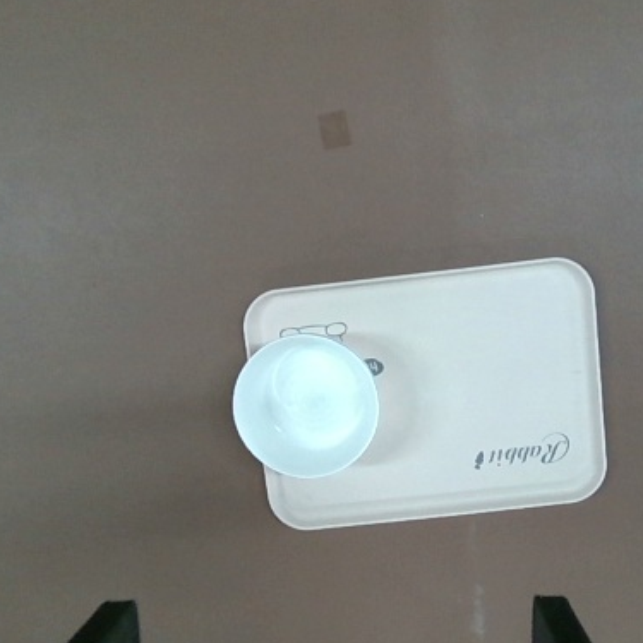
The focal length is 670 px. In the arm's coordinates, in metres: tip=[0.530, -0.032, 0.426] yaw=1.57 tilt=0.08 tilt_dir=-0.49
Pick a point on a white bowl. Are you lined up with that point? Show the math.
White bowl: at (304, 393)
Going straight down, the gripper lands at: (388, 351)
Gap right in the image ~ -0.073 m
Gap up in the image ~ -0.034 m
Image right, in the arm's axes = (cos(yaw), sin(yaw)) = (cos(1.57), sin(1.57)) = (0.001, 1.000)
Image up, in the arm's axes = (-sin(yaw), cos(yaw)) = (-1.000, 0.001)
Move = gap right * image right + gap up * image up = -0.073 * (0.001, 1.000) + (-0.034) * (-1.000, 0.001) = (0.034, -0.073) m
Goal = tip + move = (0.530, -0.032) + (0.034, -0.073) = (0.564, -0.105) m
Length of the move = sqrt(0.034**2 + (-0.073)**2) = 0.081 m
Lined up (within 0.02 m)? 0.081 >= 0.02, so no
